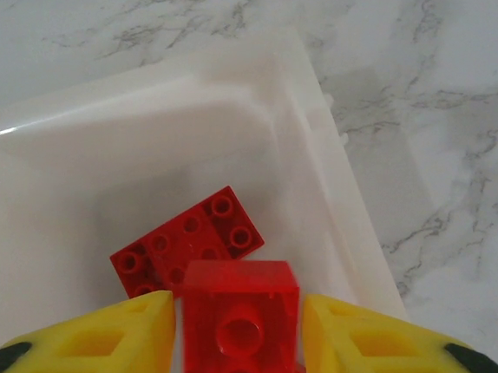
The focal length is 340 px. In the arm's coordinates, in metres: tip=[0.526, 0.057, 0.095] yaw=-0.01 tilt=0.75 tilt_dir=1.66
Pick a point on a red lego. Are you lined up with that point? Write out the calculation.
Red lego: pixel (239, 304)
Going straight down, the gripper lands at: (238, 310)
Error right in the image ≈ 0.001 m
Error up in the image ≈ 0.002 m
Image right, in the arm's axes = (cos(yaw), sin(yaw)) = (cos(-0.01), sin(-0.01)) = (1.000, -0.010)
Image up, in the arm's axes = (-sin(yaw), cos(yaw)) = (0.010, 1.000)
Move = error right * image right + error up * image up = 0.001 * (1.000, -0.010) + 0.002 * (0.010, 1.000) = (0.001, 0.002) m
New position = tip + move = (0.526, 0.057) + (0.001, 0.002) = (0.527, 0.059) m
Distance to move = sqrt(0.001^2 + 0.002^2) = 0.002 m
Lined up (within 0.02 m)? 0.002 < 0.02, so yes
